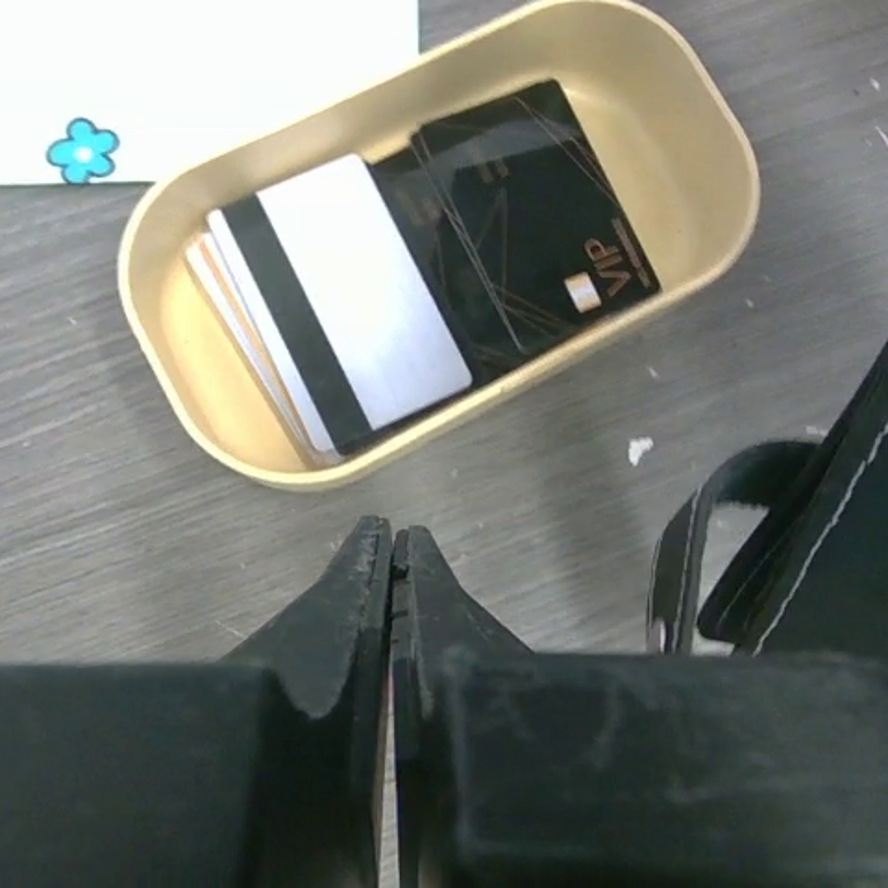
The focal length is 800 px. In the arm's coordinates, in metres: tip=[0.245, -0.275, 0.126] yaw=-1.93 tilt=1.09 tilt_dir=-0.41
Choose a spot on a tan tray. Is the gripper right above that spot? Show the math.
Tan tray: pixel (659, 124)
Going straight down, the gripper lands at: (360, 576)
Error right in the picture ≈ 0.098 m
Error up in the picture ≈ 0.151 m
Picture right, in the arm's axes = (cos(yaw), sin(yaw)) = (cos(-1.93), sin(-1.93)) = (-0.352, -0.936)
Picture up, in the arm's axes = (-sin(yaw), cos(yaw)) = (0.936, -0.352)
Move = error right · picture right + error up · picture up = 0.098 · (-0.352, -0.936) + 0.151 · (0.936, -0.352) = (0.107, -0.145) m
New position = tip + move = (0.245, -0.275) + (0.107, -0.145) = (0.352, -0.420) m
Distance to move = √(0.107² + (-0.145)²) = 0.180 m
Lined up (within 0.02 m)? 0.180 ≥ 0.02, so no
